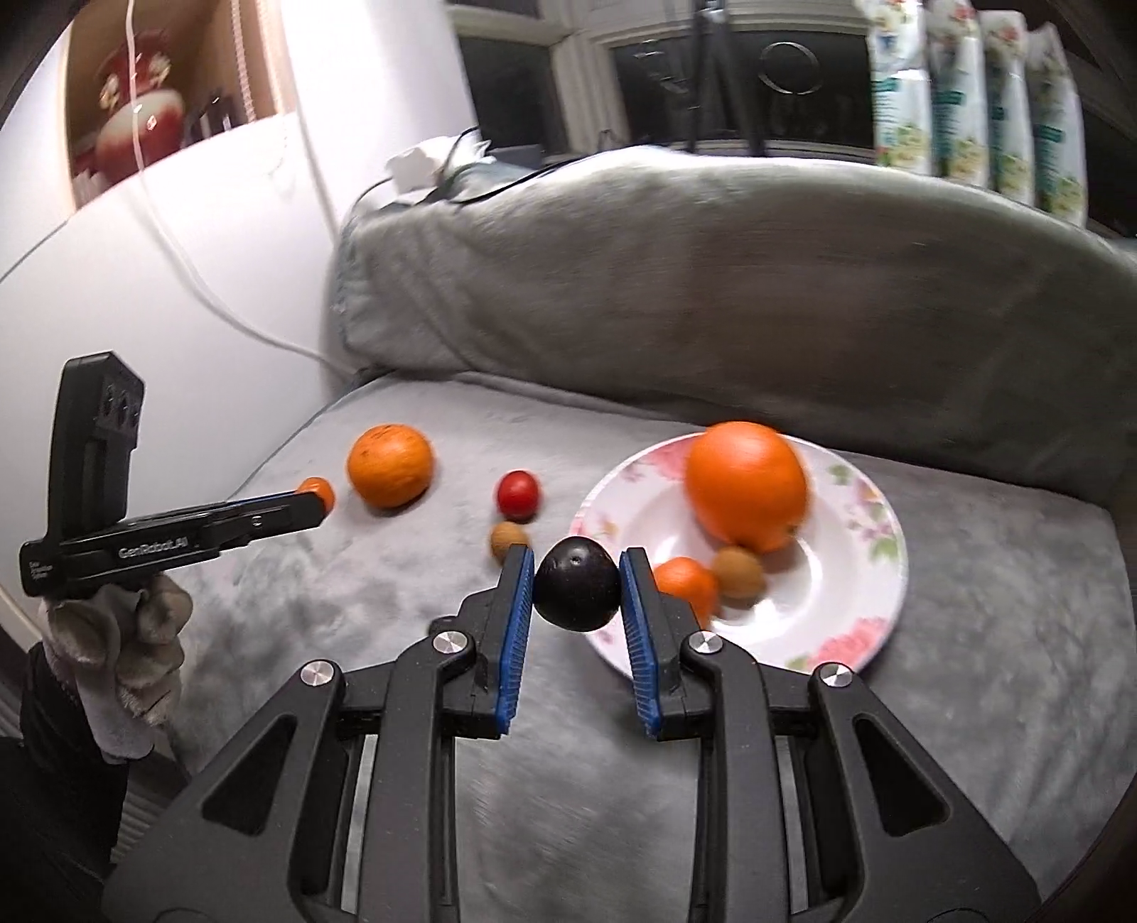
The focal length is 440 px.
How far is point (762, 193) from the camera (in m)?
0.211
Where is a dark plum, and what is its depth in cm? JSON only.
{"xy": [576, 584], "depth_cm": 11.2}
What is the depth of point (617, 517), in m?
0.249
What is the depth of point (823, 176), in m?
0.190
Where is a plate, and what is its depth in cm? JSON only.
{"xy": [839, 625], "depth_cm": 16.5}
